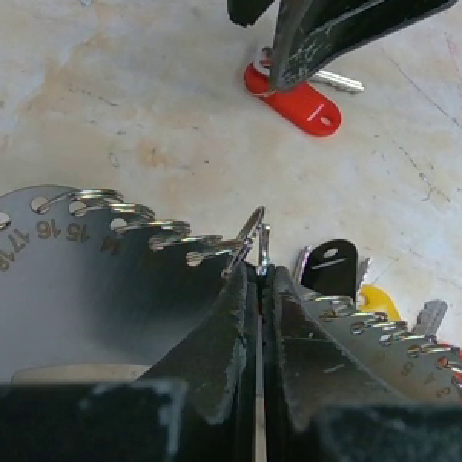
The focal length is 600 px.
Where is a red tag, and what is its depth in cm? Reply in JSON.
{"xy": [301, 105], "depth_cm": 26.3}
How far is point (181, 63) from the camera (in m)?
0.263
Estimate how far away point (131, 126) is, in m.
0.243
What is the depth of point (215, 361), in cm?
8.8
